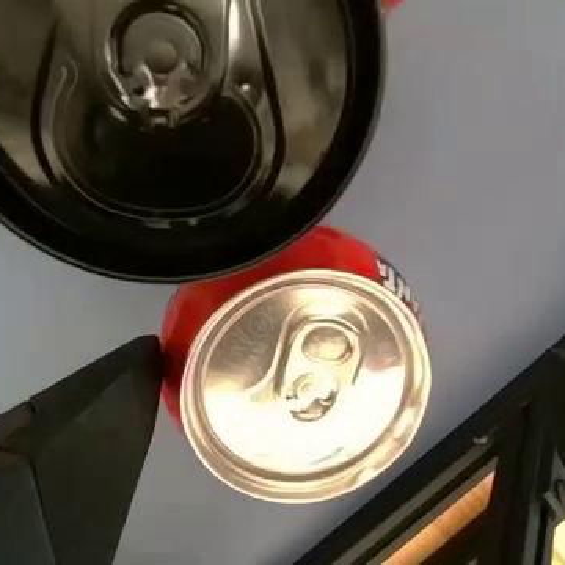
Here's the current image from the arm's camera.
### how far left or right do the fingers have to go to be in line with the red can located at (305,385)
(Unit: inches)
0.5 left

